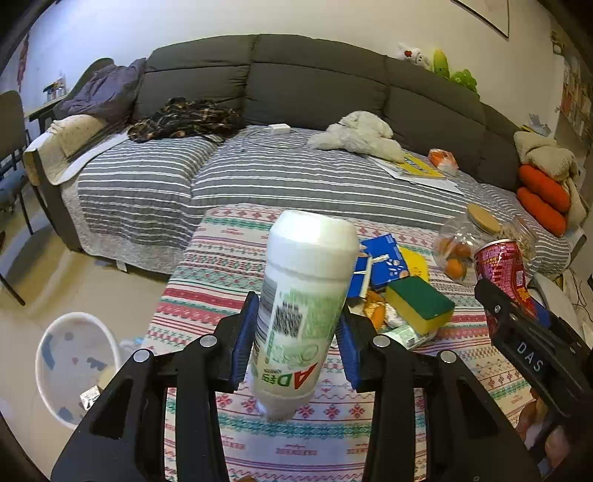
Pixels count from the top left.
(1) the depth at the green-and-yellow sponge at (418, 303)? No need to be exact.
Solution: Depth: 24 cm.
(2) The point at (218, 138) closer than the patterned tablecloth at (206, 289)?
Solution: no
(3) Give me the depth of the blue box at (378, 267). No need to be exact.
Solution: Around 32 cm.
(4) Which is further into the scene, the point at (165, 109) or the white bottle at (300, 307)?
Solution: The point at (165, 109), by depth.
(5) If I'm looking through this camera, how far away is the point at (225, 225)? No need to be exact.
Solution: About 39 cm.
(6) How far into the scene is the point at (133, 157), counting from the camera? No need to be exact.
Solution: Roughly 46 cm.
